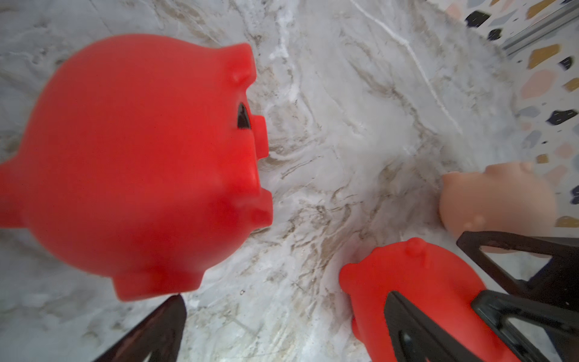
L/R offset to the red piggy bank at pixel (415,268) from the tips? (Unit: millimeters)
Around 98mm to the right.
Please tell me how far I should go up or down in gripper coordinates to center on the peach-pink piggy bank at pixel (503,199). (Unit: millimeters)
It's 22mm down in the gripper's frame.
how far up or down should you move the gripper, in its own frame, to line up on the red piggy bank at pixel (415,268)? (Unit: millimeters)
Shift 32mm down.
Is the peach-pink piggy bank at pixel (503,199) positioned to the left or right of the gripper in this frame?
Right, I think.
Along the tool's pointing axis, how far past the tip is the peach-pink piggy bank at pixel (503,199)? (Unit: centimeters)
That'd be 13.1cm.
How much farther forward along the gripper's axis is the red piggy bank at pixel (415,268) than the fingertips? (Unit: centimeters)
Still 5.0cm.
